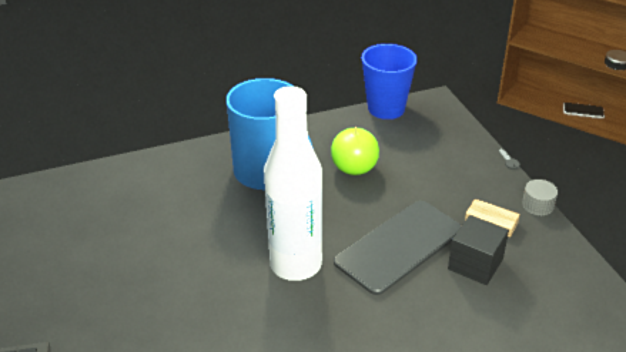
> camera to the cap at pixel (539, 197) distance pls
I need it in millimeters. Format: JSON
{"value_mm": 960}
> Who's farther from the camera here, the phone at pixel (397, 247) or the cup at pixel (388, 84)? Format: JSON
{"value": "cup"}
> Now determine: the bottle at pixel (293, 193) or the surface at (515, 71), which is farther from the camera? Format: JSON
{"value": "surface at (515, 71)"}
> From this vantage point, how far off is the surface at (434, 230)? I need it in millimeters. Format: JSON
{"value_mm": 943}
